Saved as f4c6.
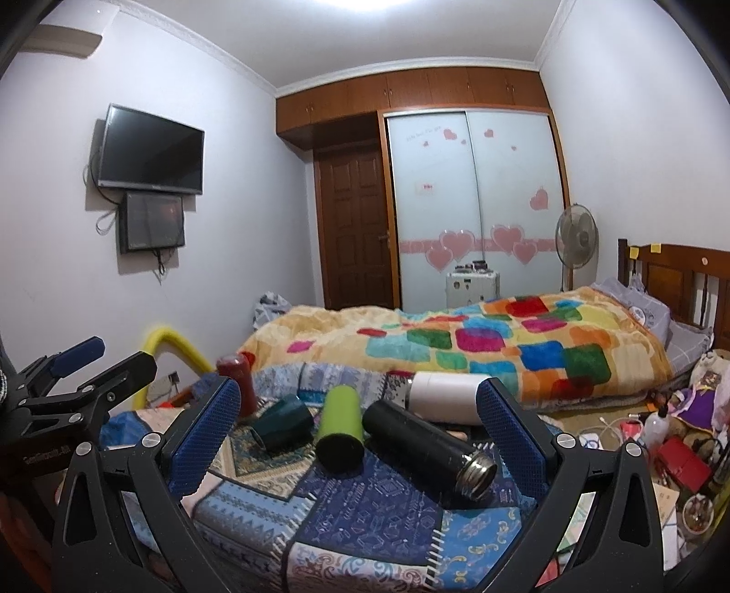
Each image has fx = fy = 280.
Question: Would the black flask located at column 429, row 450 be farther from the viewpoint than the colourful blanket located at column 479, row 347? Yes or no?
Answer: No.

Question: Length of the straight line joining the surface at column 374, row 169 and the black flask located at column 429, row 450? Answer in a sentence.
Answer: They're about 2.9 m apart.

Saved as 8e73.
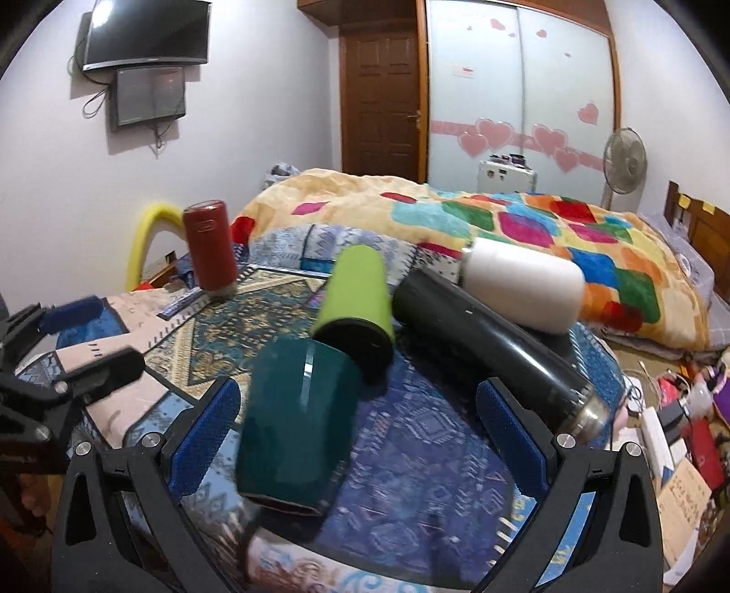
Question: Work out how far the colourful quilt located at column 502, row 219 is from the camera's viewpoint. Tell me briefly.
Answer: 0.7 m or so.

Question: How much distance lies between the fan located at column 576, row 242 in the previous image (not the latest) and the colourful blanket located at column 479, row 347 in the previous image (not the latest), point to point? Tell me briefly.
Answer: About 1.3 m apart.

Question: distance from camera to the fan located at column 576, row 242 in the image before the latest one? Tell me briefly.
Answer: 1.4 m from the camera.

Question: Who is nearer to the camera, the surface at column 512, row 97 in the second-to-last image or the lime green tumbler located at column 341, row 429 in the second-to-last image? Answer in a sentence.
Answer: The lime green tumbler located at column 341, row 429 in the second-to-last image is closer to the camera.

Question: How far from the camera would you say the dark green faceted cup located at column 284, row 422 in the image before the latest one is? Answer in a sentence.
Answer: I'd say 0.4 m.

